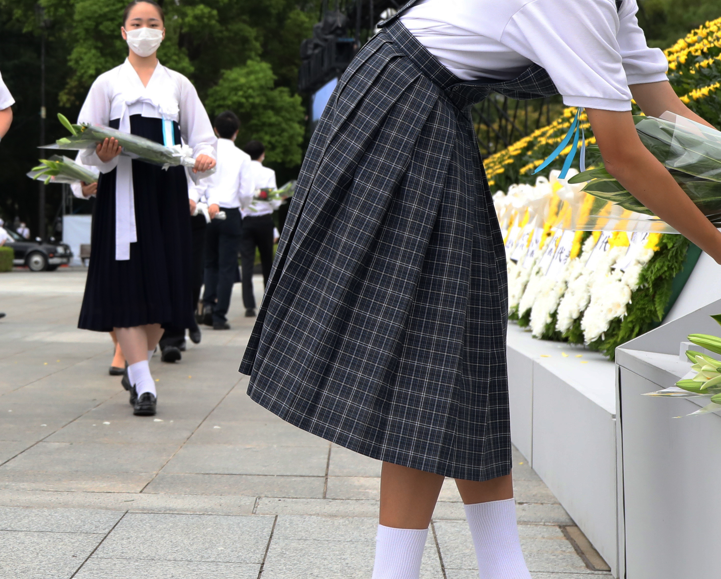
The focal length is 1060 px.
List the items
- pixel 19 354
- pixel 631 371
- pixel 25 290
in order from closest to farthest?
pixel 631 371 < pixel 19 354 < pixel 25 290

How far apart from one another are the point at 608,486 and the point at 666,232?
1.02m

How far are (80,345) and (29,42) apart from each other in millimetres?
27581

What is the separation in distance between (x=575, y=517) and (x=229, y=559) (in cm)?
119

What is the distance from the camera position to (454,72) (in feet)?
7.47

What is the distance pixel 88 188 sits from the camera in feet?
20.3

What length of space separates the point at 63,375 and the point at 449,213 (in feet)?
17.5

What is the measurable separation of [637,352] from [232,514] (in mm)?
1576

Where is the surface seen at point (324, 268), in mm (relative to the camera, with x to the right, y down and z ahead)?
(-80, -47, 2342)

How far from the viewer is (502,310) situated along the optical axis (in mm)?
2440

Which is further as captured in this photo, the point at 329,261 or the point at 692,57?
the point at 692,57

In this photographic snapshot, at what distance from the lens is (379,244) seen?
2.30m

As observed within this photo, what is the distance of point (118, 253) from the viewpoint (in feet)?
18.3

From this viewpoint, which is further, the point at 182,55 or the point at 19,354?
the point at 182,55

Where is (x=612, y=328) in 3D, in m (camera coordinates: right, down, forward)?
(1.02, 0.15, 4.32)

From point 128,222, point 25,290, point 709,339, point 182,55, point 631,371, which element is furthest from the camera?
point 182,55

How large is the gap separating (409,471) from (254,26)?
2901 cm

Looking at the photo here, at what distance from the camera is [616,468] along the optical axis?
296 centimetres

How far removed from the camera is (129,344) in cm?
560

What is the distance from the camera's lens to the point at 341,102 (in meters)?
2.37

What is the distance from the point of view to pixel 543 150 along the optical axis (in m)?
8.07

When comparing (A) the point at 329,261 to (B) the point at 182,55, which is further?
(B) the point at 182,55

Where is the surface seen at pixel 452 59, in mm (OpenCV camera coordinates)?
(199, -497, 2270)
